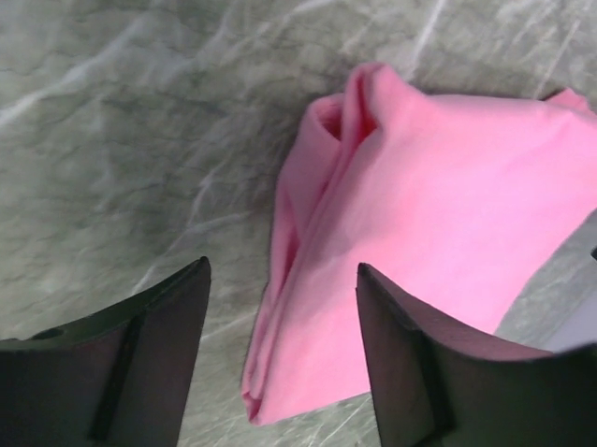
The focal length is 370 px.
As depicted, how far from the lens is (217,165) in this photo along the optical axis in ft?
0.475

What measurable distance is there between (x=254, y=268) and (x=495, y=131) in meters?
0.127

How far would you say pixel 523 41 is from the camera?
0.190 metres

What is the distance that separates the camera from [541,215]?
9.30 inches

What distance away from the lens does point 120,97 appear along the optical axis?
0.378ft

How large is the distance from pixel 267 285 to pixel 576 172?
19.2 cm

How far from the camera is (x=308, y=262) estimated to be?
156 millimetres

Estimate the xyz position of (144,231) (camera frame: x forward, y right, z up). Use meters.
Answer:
(0.145, -0.061, -0.003)

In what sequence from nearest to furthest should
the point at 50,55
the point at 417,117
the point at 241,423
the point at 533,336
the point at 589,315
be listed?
the point at 50,55
the point at 417,117
the point at 241,423
the point at 533,336
the point at 589,315

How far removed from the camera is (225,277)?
18.1 cm

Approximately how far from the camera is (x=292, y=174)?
156 millimetres

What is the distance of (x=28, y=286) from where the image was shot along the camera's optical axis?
13.5cm

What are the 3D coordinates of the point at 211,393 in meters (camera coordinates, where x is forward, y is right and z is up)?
(0.231, -0.055, -0.108)

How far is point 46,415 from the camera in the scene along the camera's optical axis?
5.8 centimetres

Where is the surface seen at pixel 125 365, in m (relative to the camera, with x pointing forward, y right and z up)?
(0.078, -0.037, -0.030)

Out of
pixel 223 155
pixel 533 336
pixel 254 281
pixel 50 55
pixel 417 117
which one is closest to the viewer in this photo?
pixel 50 55

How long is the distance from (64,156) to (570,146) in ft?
0.769

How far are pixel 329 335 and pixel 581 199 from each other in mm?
193

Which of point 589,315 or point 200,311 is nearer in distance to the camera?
point 200,311

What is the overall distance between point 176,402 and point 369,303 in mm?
69

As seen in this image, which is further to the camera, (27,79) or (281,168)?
(281,168)

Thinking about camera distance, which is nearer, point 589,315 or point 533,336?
point 533,336
